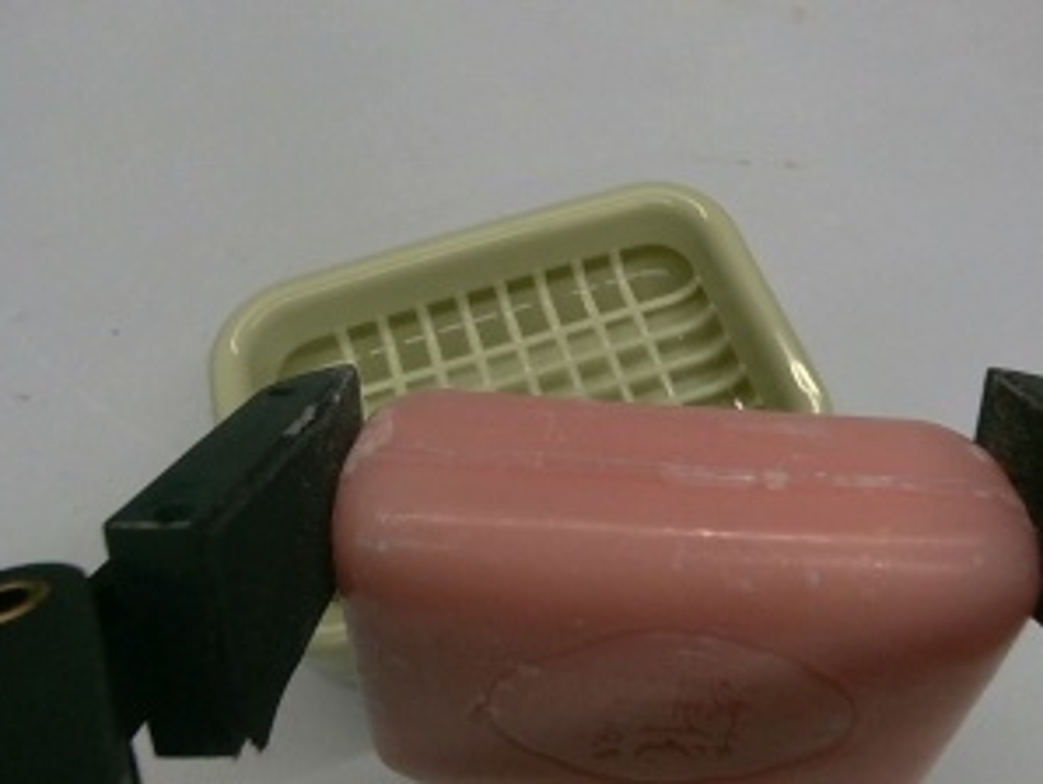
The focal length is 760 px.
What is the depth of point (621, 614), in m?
0.072
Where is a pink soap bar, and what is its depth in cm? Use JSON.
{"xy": [673, 603], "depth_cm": 7.1}
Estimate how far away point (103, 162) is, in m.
0.234
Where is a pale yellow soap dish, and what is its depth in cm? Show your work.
Position in the image: (526, 320)
Opposite edges: (242, 304), (774, 298)
Size in the image = √((774 - 242)² + (304 - 298)²) = 532 px
True size ≈ 11.8 cm
Depth = focal length · true size / size in the image = 760 · 11.8 / 532 = 16.9 cm
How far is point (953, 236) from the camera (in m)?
0.215
